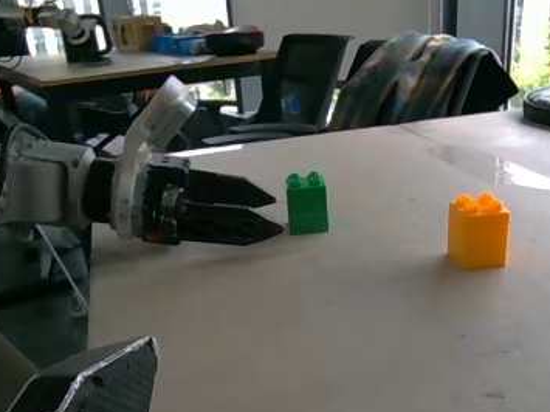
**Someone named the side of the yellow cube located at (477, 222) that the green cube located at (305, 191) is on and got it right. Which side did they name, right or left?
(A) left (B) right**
(A) left

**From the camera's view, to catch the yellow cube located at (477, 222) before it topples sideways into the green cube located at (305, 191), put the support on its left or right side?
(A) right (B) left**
(B) left

